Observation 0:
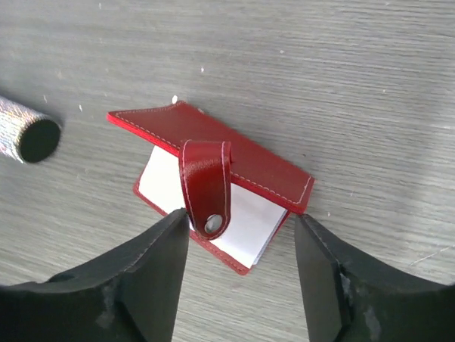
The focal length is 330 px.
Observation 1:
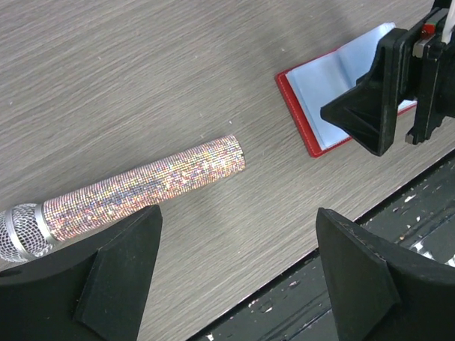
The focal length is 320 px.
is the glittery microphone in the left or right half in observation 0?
left
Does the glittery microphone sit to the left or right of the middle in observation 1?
left
